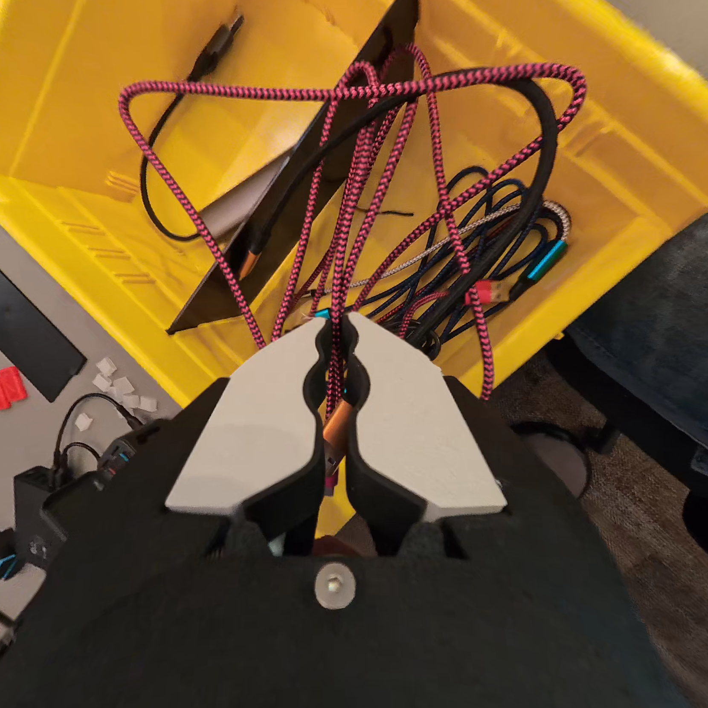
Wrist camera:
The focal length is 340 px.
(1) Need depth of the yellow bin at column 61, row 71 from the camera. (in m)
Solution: Around 0.175 m.
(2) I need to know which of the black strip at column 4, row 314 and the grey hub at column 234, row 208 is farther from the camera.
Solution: Looks like the black strip.
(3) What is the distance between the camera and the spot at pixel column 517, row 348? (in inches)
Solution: It's roughly 7.0 in from the lens.
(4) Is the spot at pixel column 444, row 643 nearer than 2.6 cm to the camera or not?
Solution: No
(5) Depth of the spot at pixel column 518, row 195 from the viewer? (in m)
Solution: The spot at pixel column 518, row 195 sits about 0.192 m away.
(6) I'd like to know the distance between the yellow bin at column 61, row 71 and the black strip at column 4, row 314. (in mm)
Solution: Estimated: 272 mm.
